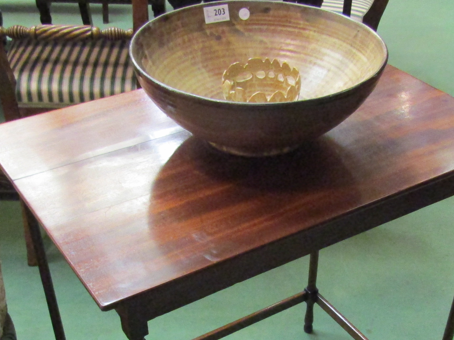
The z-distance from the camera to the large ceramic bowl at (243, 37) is 4.5 feet.
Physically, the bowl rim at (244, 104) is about 1.1 feet in length.
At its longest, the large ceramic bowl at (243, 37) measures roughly 1.3 feet.
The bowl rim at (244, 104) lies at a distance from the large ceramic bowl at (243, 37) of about 1.1 feet.
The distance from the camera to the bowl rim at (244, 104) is 3.5 feet.
